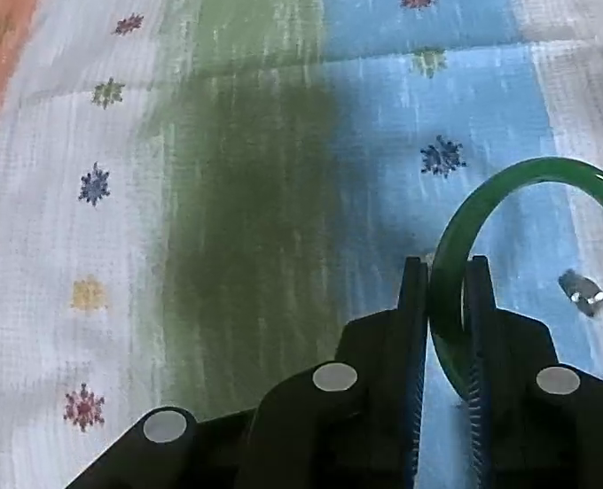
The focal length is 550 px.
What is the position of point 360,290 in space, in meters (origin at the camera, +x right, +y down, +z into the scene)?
(0.026, 0.021, 0.248)

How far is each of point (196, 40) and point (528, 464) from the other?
0.998 feet

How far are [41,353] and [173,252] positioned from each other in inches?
3.63

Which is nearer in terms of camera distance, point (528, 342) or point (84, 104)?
point (528, 342)

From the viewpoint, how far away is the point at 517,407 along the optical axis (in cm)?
7.7

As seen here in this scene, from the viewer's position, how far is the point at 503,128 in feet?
0.859

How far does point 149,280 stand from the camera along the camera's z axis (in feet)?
0.866

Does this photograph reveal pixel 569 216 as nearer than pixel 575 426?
No

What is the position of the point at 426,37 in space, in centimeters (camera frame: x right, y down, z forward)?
(6.9, -11.8, 29.0)

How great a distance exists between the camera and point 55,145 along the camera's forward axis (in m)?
0.300

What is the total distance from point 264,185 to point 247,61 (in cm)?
8.1

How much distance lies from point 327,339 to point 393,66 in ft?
0.497

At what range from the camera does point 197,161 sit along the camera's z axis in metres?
0.282

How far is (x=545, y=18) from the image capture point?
280mm

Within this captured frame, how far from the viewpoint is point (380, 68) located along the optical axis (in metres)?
0.286

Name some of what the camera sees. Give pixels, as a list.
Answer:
- small ring [582,292]

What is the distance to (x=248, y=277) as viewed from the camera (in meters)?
0.258
